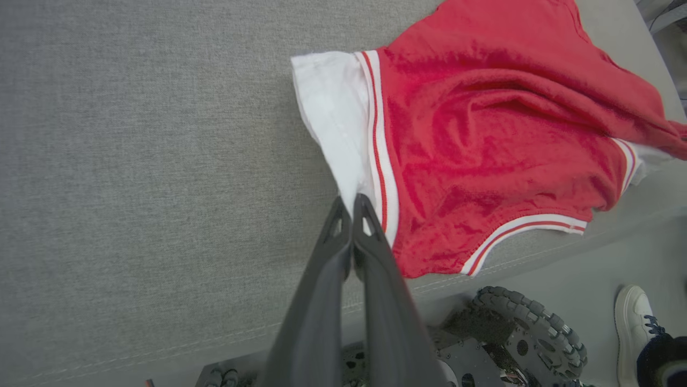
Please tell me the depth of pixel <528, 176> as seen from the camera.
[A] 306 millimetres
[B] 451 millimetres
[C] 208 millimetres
C
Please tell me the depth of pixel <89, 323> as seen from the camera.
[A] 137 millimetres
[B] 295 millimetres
A
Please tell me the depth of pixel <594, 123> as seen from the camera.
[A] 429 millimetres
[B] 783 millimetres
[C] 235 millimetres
C
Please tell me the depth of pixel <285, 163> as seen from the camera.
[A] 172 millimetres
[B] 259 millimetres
A
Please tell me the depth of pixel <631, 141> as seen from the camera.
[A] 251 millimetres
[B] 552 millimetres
A
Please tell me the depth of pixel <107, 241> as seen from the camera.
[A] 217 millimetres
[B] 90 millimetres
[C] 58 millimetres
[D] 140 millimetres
D
